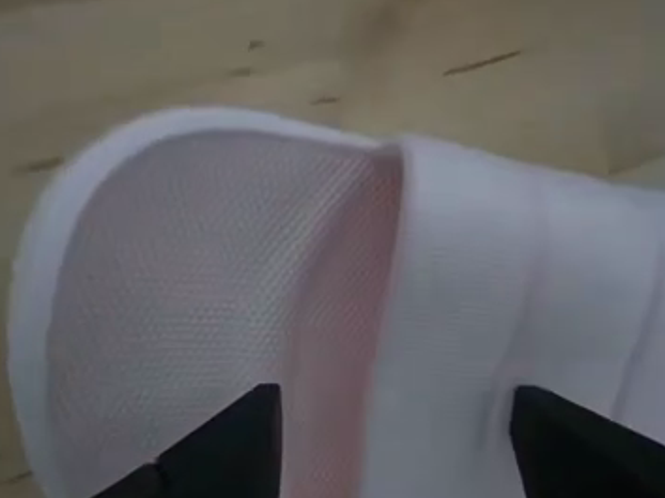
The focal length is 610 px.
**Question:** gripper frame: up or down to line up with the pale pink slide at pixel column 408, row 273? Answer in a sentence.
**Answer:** In the gripper's frame, the vertical direction toward the pale pink slide at pixel column 408, row 273 is up.

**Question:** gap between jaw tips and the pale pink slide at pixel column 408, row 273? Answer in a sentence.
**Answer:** The gap from the gripper tips to the pale pink slide at pixel column 408, row 273 is around 0.028m.

